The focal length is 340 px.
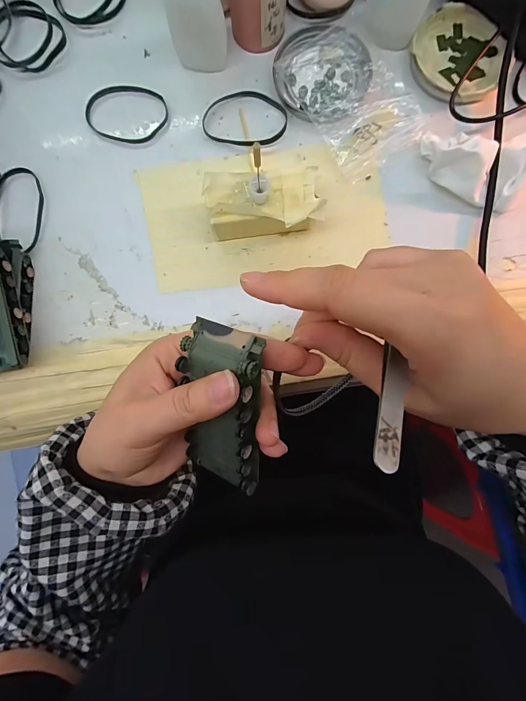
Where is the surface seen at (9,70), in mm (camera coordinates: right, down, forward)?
(-218, -240, 290)

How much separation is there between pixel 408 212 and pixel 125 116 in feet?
0.820

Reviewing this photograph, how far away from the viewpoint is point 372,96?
0.273m

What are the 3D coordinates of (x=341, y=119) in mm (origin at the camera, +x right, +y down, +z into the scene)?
(62, -184, 269)

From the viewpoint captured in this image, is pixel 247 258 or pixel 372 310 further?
pixel 247 258

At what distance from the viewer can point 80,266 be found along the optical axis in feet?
0.914

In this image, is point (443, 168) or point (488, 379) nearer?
point (488, 379)

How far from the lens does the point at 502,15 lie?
26.0cm

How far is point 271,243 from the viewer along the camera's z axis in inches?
10.87

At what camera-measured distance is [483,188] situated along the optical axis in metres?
0.269

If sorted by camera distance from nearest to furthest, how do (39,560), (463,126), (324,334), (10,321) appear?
(324,334), (39,560), (10,321), (463,126)

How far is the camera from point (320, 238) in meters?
0.276

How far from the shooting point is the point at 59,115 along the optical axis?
284mm

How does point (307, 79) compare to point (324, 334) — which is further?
point (307, 79)

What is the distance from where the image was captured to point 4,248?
258 millimetres

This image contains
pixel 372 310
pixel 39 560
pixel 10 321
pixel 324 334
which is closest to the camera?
pixel 372 310

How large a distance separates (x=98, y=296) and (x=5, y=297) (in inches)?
2.42

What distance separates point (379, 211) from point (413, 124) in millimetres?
75

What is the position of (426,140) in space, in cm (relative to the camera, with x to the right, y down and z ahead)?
(13.0, -16.8, 26.9)

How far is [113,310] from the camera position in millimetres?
276

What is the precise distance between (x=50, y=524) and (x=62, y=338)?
140 mm

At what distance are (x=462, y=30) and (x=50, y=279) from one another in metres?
0.404

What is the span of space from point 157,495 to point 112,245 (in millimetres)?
199
